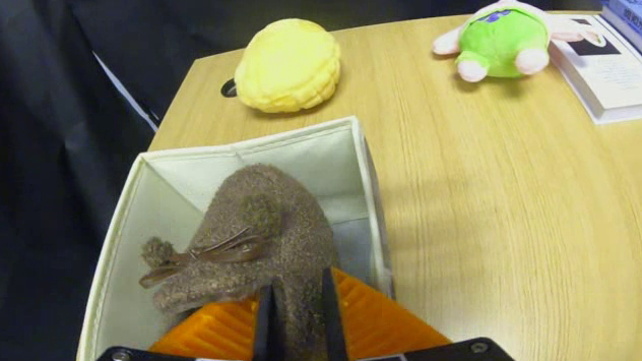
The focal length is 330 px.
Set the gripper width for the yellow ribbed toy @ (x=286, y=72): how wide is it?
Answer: 14.4cm
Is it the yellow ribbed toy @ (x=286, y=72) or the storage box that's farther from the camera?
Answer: the yellow ribbed toy
